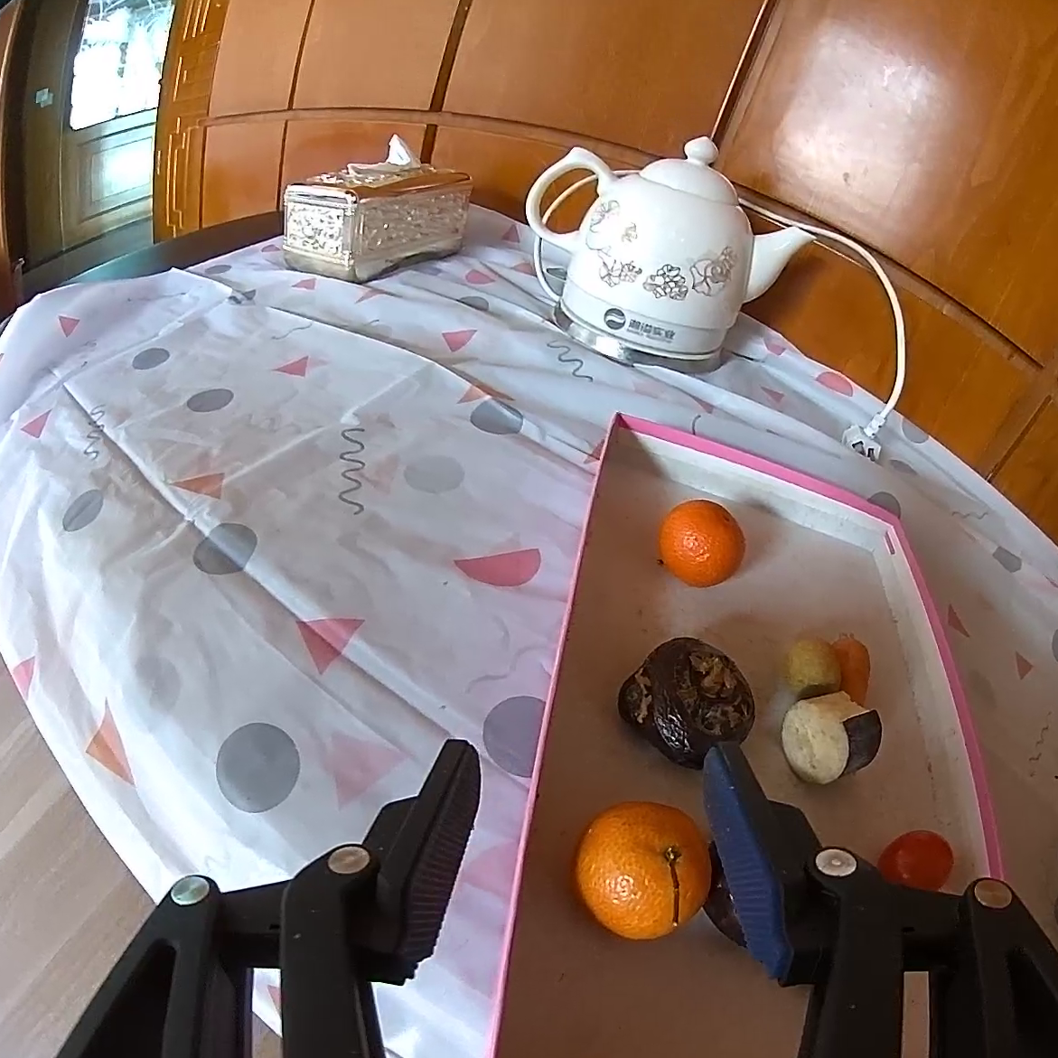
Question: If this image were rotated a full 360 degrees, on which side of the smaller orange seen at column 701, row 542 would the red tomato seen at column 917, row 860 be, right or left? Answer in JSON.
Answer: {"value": "right"}

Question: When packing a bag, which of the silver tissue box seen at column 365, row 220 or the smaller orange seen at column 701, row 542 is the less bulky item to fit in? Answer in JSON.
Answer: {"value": "the smaller orange"}

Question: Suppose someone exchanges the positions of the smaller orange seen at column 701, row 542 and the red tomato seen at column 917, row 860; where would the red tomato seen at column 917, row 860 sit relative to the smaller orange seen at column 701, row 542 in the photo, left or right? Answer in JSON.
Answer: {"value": "left"}

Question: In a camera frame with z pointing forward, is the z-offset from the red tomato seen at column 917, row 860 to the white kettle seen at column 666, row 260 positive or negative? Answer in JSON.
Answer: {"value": "positive"}

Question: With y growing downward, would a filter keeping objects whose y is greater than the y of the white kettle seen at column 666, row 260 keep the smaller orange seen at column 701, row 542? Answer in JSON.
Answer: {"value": "yes"}

